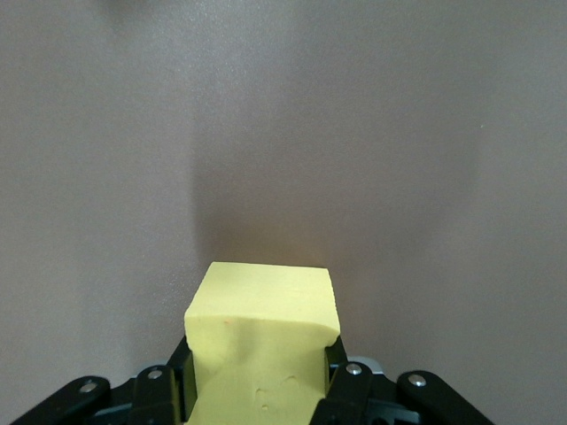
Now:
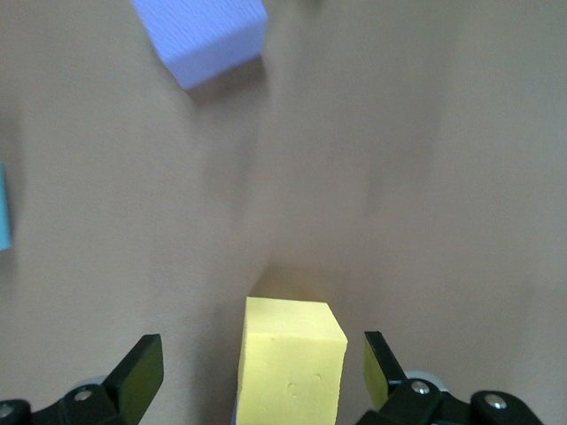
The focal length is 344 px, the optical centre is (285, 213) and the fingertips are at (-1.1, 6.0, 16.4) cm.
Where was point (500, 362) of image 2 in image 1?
out of view
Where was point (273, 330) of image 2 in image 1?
[229, 309]
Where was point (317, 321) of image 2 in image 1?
[303, 295]
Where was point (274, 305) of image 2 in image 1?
[247, 271]
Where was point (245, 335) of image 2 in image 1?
[186, 317]
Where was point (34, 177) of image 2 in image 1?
out of view
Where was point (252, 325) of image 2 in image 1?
[199, 302]
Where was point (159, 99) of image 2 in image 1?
out of view
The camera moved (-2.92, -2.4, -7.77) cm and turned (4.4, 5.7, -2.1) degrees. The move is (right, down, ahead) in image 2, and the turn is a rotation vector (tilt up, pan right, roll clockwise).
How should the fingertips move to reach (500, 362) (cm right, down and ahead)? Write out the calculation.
Match in image 1: out of view, so can't triangulate
Depth ≈ 29.0 cm
Right of the camera ≈ 18.3 cm
Down from the camera ≈ 12.7 cm
Offset = (right, down, depth) − fingertips = (18.3, 12.7, 29.0) − (-1.1, 6.0, 16.4) = (19.4, 6.7, 12.6) cm
Is that point where the fingertips would close? no
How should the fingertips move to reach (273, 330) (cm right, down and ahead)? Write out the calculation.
Match in image 1: (229, 309)
Lens distortion: small
Corrected for the turn = (229, 309) rotated by (-4.4, -5.7, 2.1) degrees = (187, 338)
Parallax in x = 187 − 273 = -86 px
Pixels from centre = 187 − 285 = -98 px
Depth = (focal length × move right − pixels from centre × move ahead) / parallax = (344 × (-2.92) − (-98) × (-7.77)) / (-86) = (-1004.48 − 761.46) / (-86) = -1765.94 / (-86) = 20.5 cm
Right of the camera = (x − centre x) × depth / focal length = (273 − 285) × 20.5 / 344 = -0.7 cm
Down from the camera = (y − centre y) × depth / focal length = (330 − 213) × 20.5 / 344 = 7.0 cm
Offset = (right, down, depth) − fingertips = (-0.7, 7.0, 20.5) − (-1.1, 6.0, 16.4) = (0.4, 1.0, 4.1) cm
Is that point where the fingertips would close? no
